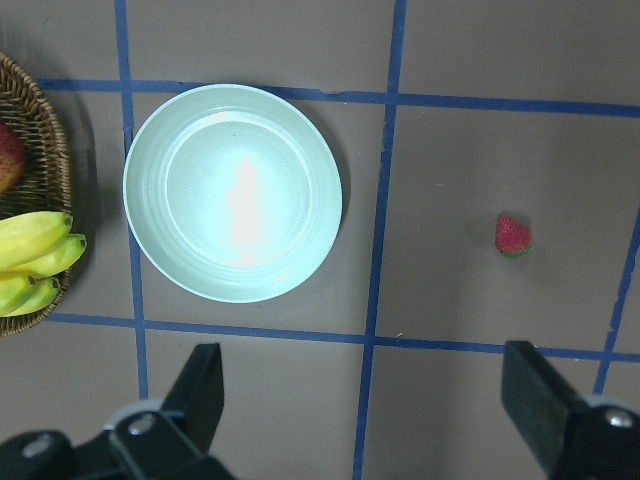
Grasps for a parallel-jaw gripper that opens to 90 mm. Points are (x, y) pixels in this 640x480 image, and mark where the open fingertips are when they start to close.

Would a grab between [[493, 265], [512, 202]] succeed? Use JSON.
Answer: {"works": true}

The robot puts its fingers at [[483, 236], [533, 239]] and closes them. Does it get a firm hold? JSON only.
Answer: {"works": true}

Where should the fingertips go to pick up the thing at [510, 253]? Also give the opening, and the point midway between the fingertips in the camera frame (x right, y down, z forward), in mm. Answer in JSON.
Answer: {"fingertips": [[488, 256], [528, 215]], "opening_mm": 52, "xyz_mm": [167, -2, 432]}

